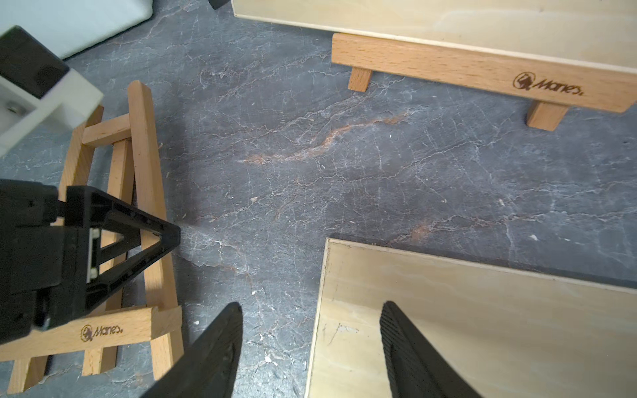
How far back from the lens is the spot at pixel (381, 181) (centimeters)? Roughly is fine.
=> Roughly 21 centimeters.
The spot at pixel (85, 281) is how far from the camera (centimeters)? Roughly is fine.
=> Estimated at 12 centimeters.
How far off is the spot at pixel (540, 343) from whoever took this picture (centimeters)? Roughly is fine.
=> The depth is 14 centimeters.
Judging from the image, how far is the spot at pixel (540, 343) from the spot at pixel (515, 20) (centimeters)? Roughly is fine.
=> Approximately 20 centimeters.
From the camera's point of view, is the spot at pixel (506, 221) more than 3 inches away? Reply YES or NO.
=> YES
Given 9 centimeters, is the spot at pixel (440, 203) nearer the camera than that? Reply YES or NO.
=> NO
